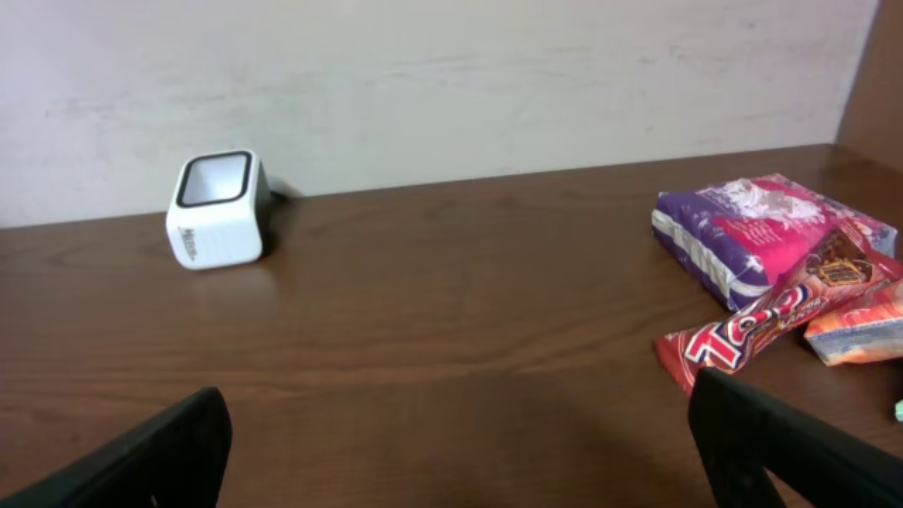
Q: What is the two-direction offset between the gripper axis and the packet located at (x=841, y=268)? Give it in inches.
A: 10.2 inches right, 2.5 inches down
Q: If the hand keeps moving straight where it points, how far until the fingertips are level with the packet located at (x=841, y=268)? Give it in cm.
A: 19.8 centimetres
